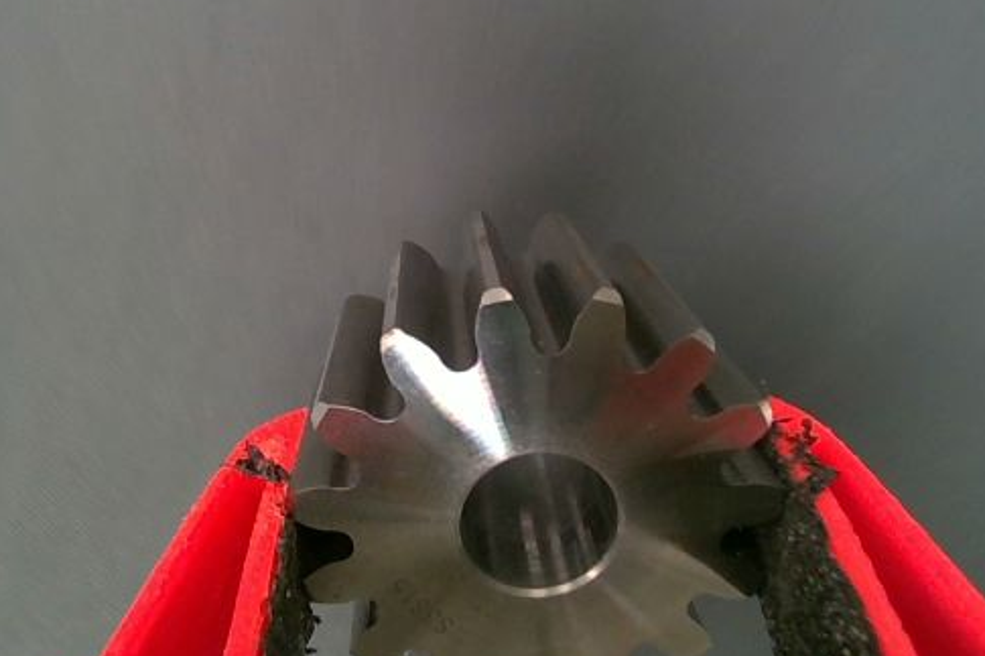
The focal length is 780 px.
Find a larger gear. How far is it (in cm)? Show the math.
Position in the image: (531, 460)
Edge pixels: (313, 406), (736, 532)
Apparent size = sqrt((736 - 313)**2 + (532 - 406)**2) = 441 px
Real size ~ 4.4 cm
Distance = focal length * real size / apparent size = 780 * 4.4 / 441 = 7.8 cm
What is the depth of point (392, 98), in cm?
14.5
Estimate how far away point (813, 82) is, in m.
0.150
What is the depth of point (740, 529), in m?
0.079
